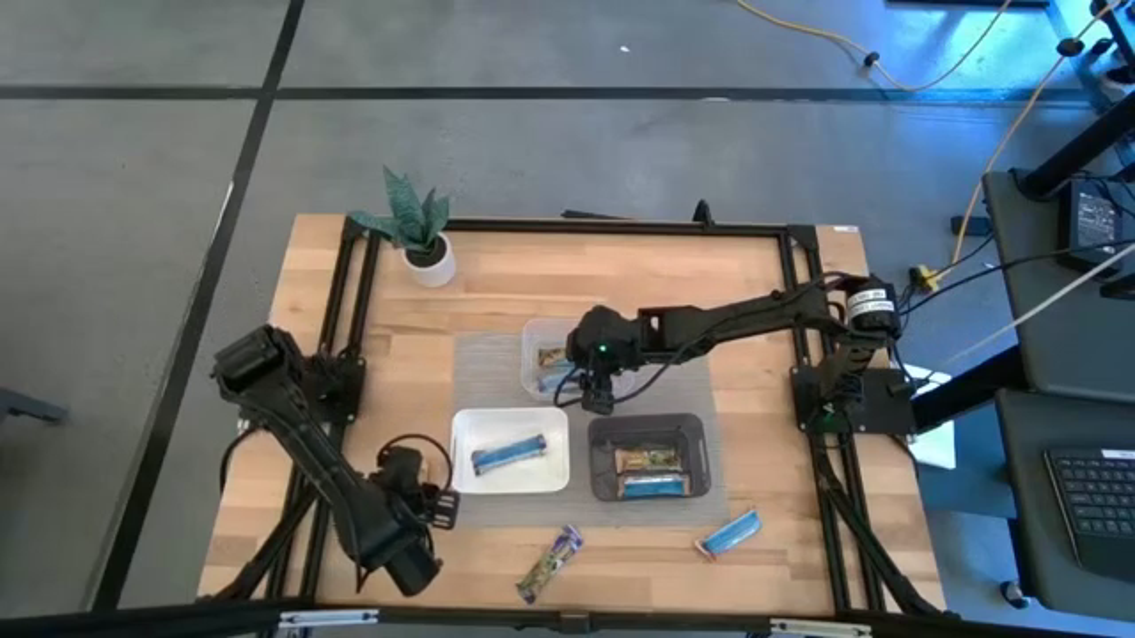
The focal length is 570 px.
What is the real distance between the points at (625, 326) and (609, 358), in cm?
9.8
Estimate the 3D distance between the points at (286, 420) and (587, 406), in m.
0.437
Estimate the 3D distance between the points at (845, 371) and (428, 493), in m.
0.656
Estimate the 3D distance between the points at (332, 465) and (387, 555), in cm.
14.6
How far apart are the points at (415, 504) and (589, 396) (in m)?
0.308
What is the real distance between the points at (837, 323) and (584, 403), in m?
0.390
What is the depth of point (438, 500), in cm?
83.9
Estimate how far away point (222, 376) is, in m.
0.660
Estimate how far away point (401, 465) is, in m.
0.819
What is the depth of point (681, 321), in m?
0.797
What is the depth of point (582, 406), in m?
0.902
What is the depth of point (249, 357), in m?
0.659
